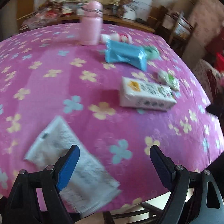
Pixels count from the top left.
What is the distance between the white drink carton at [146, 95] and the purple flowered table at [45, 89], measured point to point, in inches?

Around 8.0 inches.

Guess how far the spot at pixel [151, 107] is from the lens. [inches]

Around 8.0 inches.

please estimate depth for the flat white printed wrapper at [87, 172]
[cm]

Around 11.3 centimetres.

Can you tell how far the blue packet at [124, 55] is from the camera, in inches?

Around 10.4 inches.

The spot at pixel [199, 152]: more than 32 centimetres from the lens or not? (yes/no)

No.

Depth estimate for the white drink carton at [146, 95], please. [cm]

Around 18.1 centimetres.

